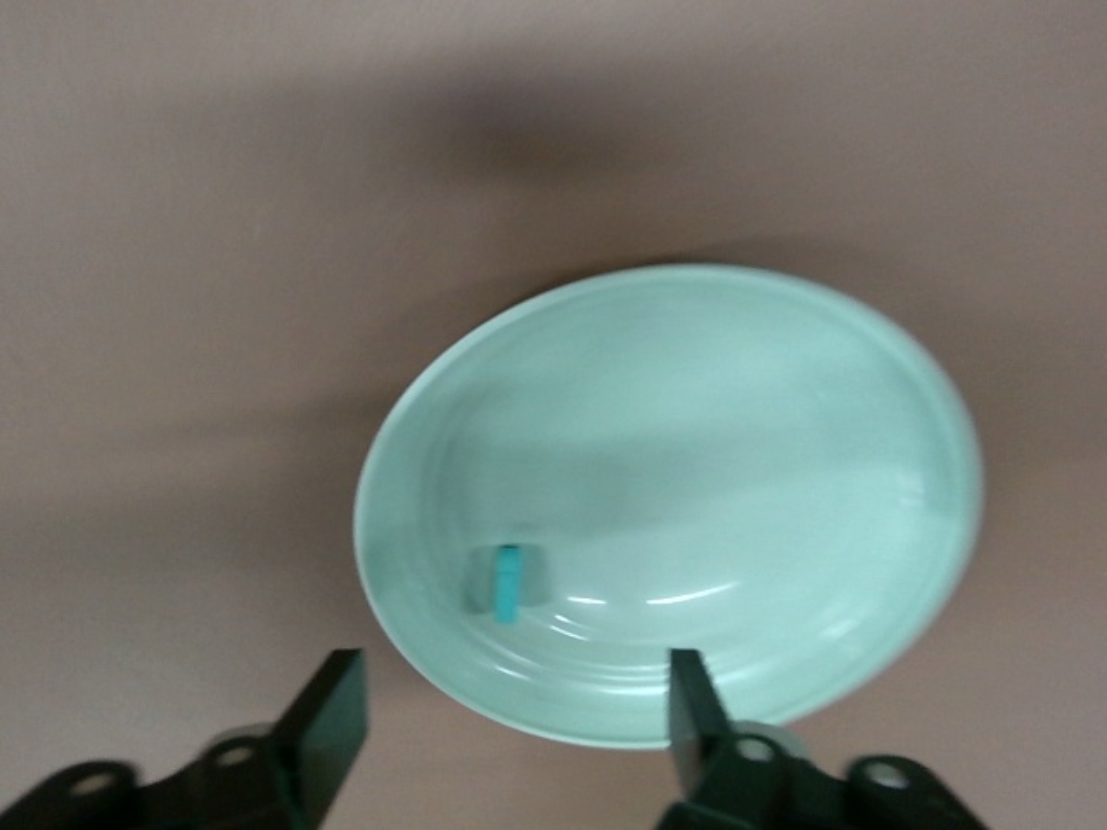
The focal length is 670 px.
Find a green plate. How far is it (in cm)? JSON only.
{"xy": [677, 502], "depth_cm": 23.5}
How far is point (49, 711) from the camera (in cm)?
29.7
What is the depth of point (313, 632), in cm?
27.3
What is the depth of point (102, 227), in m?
0.191
